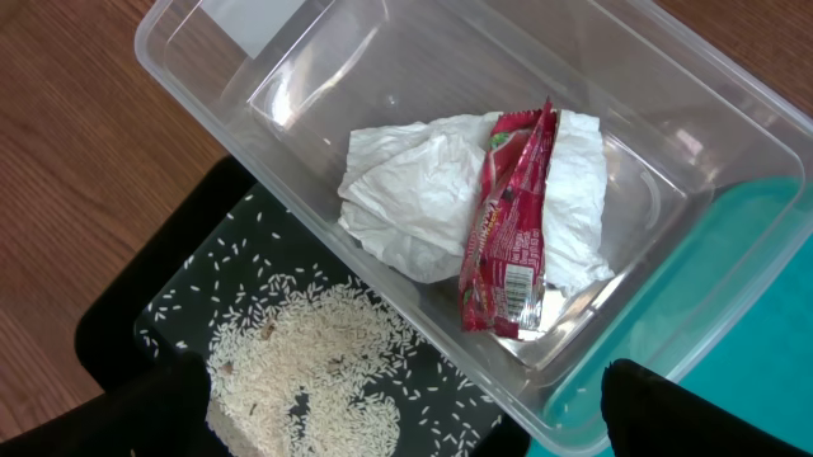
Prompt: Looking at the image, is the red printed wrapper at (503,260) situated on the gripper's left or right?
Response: Right.

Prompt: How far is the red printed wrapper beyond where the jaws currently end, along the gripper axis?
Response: Approximately 137 mm.

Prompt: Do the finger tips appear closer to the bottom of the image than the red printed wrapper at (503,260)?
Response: Yes.

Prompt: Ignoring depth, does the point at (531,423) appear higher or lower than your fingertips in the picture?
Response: Lower.

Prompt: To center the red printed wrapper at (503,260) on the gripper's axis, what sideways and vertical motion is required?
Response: Right by 56 mm and down by 50 mm.

